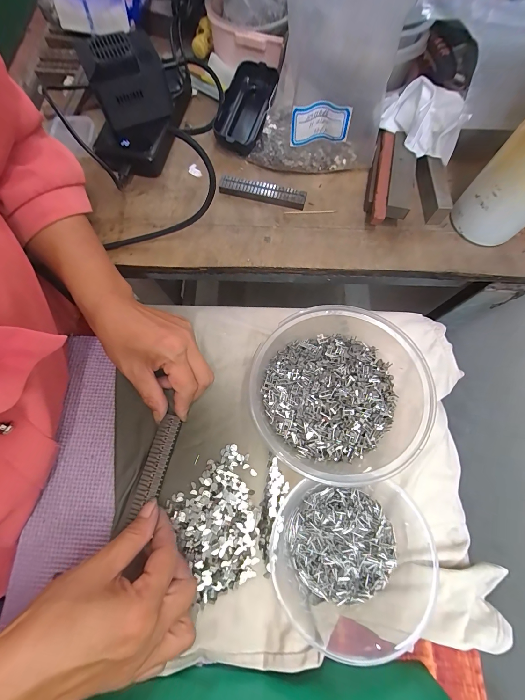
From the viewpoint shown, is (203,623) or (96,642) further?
(203,623)

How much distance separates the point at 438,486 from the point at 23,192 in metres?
0.44

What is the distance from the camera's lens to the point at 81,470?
268 millimetres

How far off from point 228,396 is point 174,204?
224mm

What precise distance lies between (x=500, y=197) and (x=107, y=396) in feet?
1.38

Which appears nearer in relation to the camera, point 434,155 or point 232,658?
point 232,658

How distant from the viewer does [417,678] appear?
217 millimetres

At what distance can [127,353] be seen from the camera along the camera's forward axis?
240 millimetres

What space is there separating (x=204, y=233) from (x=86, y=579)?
1.017 feet

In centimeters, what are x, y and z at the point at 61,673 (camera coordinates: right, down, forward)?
(-10.8, 17.3, 15.4)

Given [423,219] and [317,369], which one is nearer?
[317,369]

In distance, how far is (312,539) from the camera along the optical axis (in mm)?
241

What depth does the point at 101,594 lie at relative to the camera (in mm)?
177

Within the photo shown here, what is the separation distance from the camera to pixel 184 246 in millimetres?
312

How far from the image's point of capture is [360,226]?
0.32m

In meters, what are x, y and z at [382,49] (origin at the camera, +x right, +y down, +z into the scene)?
(0.114, -0.285, 0.272)

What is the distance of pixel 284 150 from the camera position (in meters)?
0.32

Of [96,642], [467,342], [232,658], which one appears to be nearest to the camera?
[96,642]

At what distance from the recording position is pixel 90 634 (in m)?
0.16

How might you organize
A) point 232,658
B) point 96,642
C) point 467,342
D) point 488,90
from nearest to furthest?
point 96,642 → point 232,658 → point 488,90 → point 467,342

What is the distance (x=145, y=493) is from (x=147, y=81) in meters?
0.41

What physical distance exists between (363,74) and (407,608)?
0.48m

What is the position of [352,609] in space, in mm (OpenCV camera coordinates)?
(74, 215, 237)
